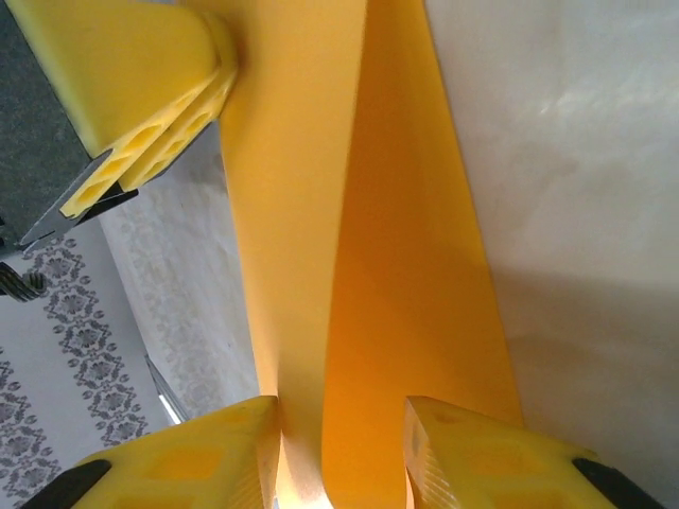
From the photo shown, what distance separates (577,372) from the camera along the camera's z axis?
6.9 cm

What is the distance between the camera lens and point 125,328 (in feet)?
2.188

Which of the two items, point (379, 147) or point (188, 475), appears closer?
point (188, 475)

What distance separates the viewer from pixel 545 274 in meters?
0.068

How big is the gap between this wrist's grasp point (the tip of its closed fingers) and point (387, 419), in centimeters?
1.5

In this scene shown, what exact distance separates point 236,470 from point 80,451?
763 millimetres

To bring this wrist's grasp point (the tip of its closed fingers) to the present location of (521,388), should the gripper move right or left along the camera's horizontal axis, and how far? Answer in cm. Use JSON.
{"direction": "right", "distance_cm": 3.4}

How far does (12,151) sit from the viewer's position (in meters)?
0.095

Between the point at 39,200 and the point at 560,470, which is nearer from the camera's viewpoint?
the point at 560,470

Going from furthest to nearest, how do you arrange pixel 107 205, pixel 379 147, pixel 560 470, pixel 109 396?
pixel 109 396 → pixel 107 205 → pixel 379 147 → pixel 560 470

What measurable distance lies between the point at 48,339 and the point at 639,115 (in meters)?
0.738

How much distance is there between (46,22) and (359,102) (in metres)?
0.065

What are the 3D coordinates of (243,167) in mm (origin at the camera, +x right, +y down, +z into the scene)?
(-29, -28, 125)

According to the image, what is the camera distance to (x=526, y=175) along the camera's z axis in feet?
0.213

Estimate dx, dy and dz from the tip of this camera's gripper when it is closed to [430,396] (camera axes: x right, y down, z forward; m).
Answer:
(0.020, -0.004, 0.001)

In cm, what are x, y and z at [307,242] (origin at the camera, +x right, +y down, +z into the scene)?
(-0.8, -0.4, 10.3)

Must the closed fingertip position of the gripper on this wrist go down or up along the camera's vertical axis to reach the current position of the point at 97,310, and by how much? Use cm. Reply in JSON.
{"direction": "down", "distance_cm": 4.4}

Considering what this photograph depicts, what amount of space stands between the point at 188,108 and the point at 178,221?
137mm

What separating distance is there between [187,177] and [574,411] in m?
0.184

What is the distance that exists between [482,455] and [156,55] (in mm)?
106

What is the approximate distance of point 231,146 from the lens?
5.11 inches

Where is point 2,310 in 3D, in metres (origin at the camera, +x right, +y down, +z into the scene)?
(-0.466, 0.071, 0.571)

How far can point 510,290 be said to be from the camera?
74 millimetres

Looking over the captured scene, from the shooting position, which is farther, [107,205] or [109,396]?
[109,396]

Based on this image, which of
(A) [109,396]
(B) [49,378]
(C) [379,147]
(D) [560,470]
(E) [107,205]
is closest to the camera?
(D) [560,470]

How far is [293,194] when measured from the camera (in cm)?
10.5

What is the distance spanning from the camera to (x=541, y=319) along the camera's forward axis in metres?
0.072
